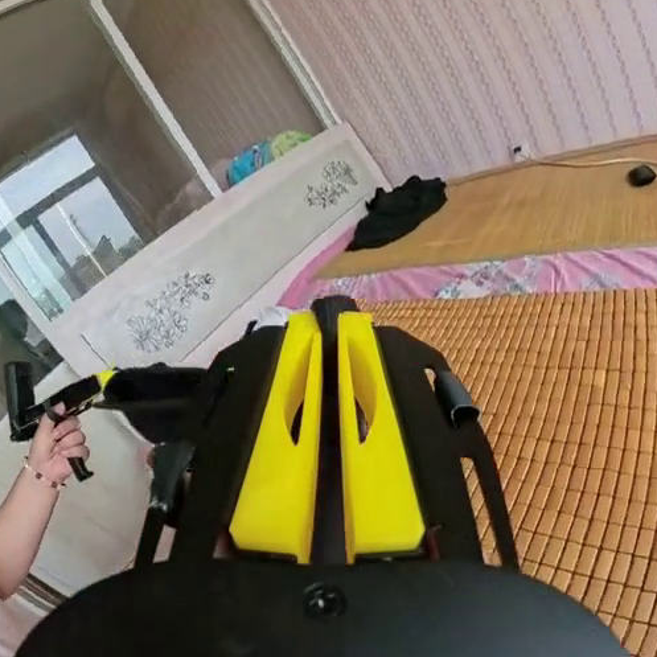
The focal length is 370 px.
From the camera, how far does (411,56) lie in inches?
54.05

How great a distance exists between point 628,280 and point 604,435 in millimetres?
396

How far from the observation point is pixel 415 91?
1491 millimetres

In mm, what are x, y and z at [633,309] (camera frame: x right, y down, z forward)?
(602, -29, 587)

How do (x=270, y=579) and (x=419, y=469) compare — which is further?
(x=419, y=469)

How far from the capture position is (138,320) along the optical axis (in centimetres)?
126.2

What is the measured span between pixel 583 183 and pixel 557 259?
478 millimetres

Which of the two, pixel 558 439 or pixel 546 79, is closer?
pixel 558 439

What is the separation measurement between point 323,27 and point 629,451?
199.5cm

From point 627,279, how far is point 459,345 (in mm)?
413

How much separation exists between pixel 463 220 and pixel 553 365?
84.6 centimetres

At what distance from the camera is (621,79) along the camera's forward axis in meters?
0.95

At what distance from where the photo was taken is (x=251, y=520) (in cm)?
6.2

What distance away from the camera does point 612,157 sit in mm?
1059

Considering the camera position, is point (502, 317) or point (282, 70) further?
point (282, 70)

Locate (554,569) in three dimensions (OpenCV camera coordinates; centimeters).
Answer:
(28.5, 30.6, 36.3)

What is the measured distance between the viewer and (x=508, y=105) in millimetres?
1313

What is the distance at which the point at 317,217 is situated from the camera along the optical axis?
170.1cm

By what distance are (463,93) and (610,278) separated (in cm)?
116.4

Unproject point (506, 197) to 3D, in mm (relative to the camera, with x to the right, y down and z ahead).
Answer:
(679, -488, 1261)

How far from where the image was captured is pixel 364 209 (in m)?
1.86

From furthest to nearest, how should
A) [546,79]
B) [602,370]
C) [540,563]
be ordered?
[546,79] → [602,370] → [540,563]

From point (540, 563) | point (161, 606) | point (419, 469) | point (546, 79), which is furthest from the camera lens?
point (546, 79)
